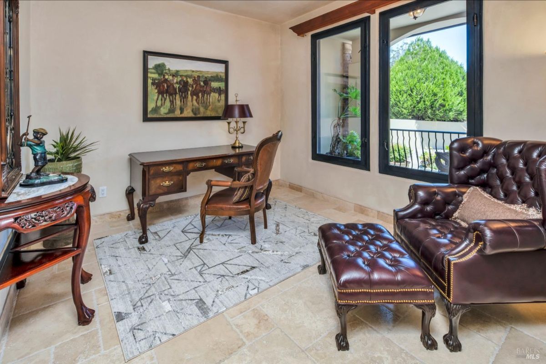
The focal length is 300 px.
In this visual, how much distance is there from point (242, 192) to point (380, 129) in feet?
6.19

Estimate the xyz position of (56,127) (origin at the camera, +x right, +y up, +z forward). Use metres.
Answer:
(-2.29, 0.57, 3.12)

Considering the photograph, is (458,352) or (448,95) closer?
(458,352)

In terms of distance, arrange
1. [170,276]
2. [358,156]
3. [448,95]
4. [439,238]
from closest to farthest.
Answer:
1. [439,238]
2. [170,276]
3. [448,95]
4. [358,156]

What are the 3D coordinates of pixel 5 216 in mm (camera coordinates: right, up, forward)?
(-1232, -158, 1358)

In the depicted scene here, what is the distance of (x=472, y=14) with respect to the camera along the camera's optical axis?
2.68 meters

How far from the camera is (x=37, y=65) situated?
2.94m

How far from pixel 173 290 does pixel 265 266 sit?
2.45 feet

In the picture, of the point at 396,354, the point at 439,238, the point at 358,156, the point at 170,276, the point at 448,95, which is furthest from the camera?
the point at 358,156

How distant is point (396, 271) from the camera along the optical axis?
1537 millimetres

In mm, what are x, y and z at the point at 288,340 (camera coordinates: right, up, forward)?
(89, -897, 1670)

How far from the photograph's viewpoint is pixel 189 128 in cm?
404

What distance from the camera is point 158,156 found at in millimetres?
3275

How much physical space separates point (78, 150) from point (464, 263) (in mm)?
3504

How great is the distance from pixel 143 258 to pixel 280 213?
5.82 feet

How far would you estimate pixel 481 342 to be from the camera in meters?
1.62

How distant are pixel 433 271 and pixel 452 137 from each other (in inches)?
72.6

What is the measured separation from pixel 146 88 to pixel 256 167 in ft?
6.13

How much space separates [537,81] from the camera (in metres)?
2.35

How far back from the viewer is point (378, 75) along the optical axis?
3.50 metres

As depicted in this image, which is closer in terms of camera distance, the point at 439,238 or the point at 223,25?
the point at 439,238

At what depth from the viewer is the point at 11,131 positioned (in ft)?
6.48

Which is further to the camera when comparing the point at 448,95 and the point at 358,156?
the point at 358,156
